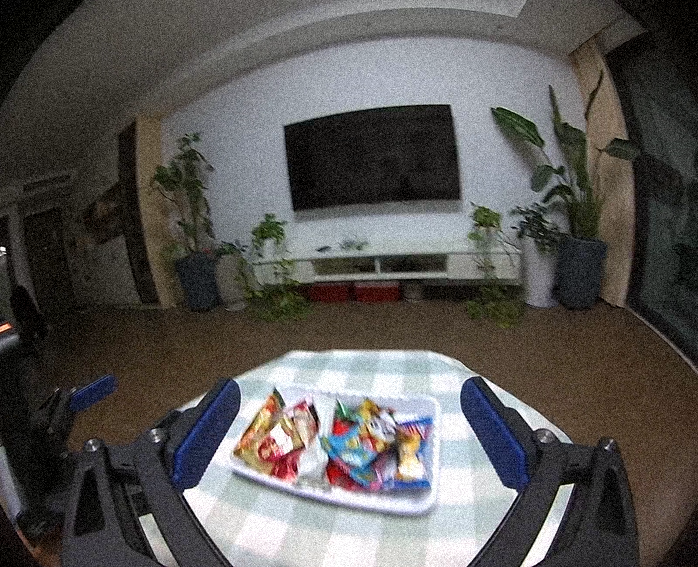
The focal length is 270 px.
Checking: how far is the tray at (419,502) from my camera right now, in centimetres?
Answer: 23 centimetres.
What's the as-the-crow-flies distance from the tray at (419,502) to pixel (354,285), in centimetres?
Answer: 191 centimetres.
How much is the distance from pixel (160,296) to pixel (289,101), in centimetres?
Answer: 241 centimetres.
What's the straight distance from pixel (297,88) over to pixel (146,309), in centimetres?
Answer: 293 centimetres.
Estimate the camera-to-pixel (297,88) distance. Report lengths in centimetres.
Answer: 170 centimetres.
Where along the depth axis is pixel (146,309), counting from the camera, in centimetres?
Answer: 259 centimetres.
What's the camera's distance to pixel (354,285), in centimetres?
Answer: 210 centimetres.
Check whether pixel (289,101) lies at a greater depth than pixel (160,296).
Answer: No.
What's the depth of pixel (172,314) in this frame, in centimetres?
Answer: 232 centimetres.
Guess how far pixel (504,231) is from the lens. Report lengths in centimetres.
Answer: 175 centimetres.
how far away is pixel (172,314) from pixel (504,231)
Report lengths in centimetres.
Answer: 314 centimetres.
